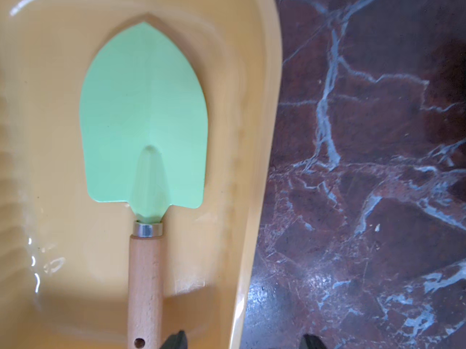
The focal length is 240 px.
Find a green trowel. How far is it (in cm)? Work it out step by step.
Location: (144, 116)
Edges: (93, 199), (203, 186)
Size in pixels = √((203 - 93)² + (199 - 186)²) = 111 px
True size ≈ 7.3 cm
Depth = focal length · true size / size in pixels = 240 · 7.3 / 111 = 15.8 cm
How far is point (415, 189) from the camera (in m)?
0.172
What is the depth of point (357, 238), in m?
0.182
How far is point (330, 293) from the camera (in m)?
0.196
